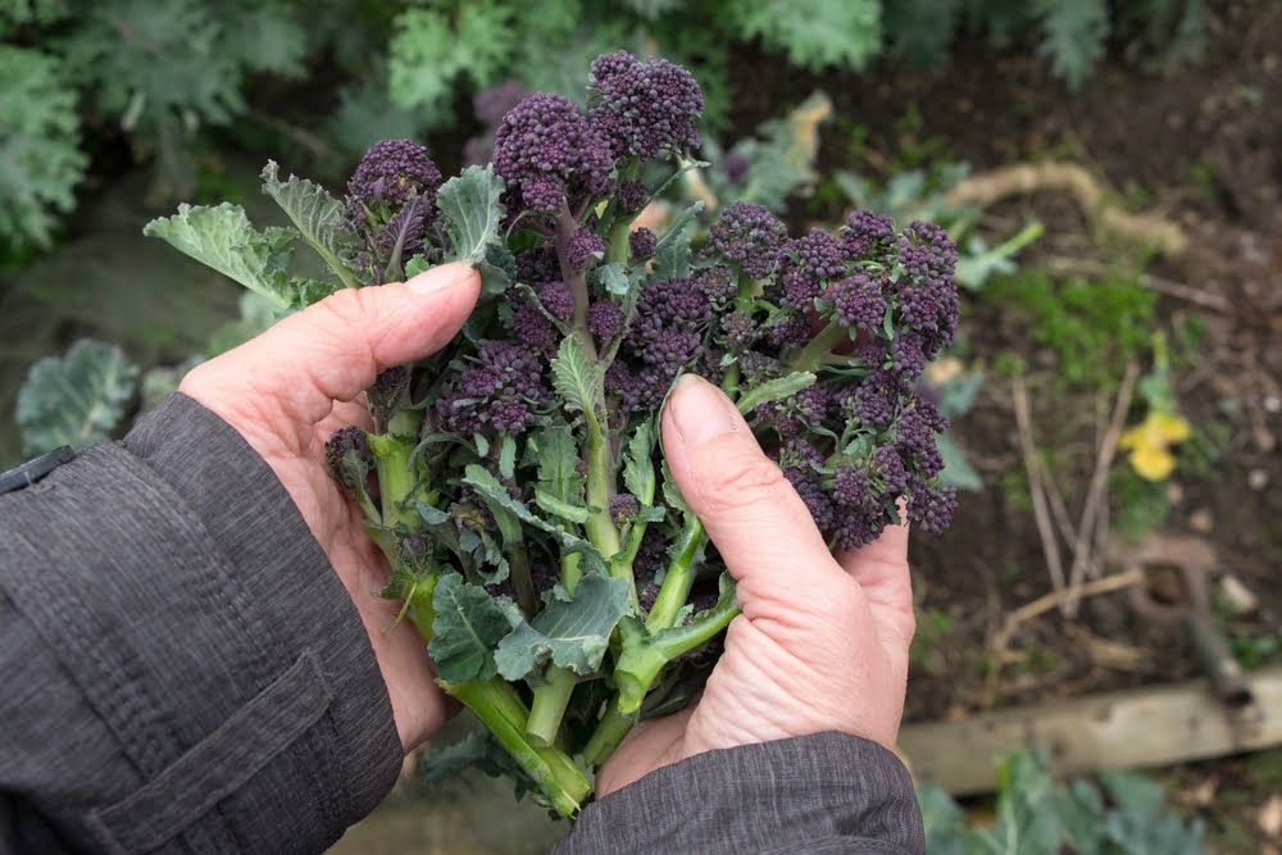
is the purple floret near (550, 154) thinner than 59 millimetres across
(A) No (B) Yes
B
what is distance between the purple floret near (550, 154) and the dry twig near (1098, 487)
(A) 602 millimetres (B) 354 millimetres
A
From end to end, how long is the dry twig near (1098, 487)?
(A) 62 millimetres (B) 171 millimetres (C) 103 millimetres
B
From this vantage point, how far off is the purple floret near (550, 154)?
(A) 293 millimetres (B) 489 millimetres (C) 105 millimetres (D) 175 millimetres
B
